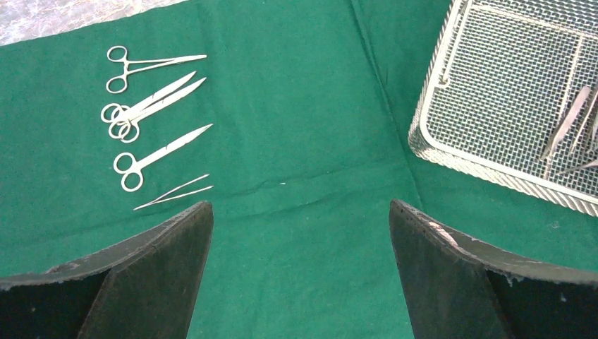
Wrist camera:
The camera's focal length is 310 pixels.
| gripper lateral delta to the scissors at pixel (x=173, y=60) (inches; positive means right) | -6.8 |
| end effector approach distance the scissors at pixel (x=173, y=60) (inches) | 11.6 |
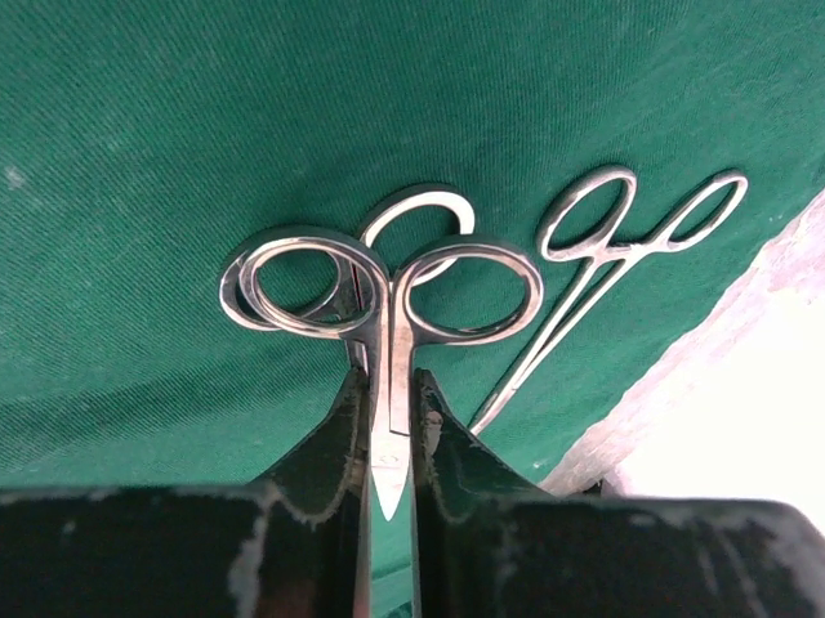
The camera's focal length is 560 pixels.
| gripper lateral delta to the scissors at pixel (x=601, y=251) (inches; use signs: + is right) | +2.2 |
| end effector approach distance the scissors at pixel (x=601, y=251) (inches) | 1.0 |
